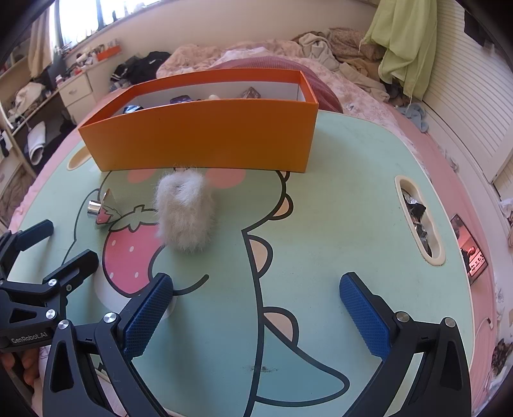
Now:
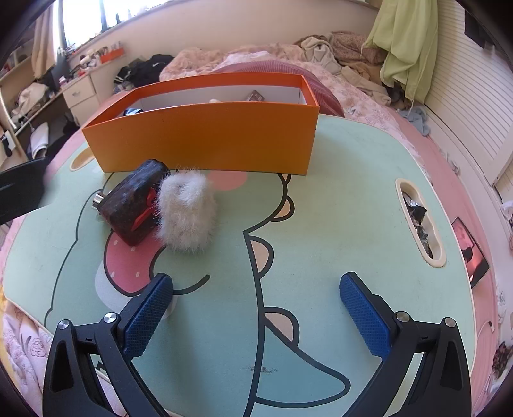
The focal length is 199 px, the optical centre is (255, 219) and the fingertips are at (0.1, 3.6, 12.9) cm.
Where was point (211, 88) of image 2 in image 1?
[208, 84]
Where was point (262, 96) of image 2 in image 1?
[258, 93]
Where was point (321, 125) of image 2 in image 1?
[320, 121]
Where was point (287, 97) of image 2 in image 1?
[285, 93]
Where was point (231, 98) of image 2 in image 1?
[229, 95]
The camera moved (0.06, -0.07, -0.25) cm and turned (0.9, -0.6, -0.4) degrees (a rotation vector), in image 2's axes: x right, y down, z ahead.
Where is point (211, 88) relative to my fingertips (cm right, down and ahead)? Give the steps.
Match in image 1: (208, 84)
Lens distortion: too large to triangulate
Estimated depth: about 22.5 cm
Right of the camera: about -6.1 cm
Down from the camera: about -18.0 cm
Offset = (right, down, depth) - fingertips = (-6.1, -18.0, 22.5) - (0.1, 3.6, 12.9) = (-6.2, -21.6, 9.6) cm
Between the fingers? no
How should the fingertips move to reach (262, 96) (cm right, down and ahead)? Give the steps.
Match in image 1: (258, 93)
Lens distortion: too large to triangulate
Estimated depth: about 22.9 cm
Right of the camera: about 0.8 cm
Down from the camera: about -16.3 cm
Offset = (right, down, depth) - fingertips = (0.8, -16.3, 22.9) - (0.1, 3.6, 12.9) = (0.7, -19.9, 10.0) cm
Between the fingers? no
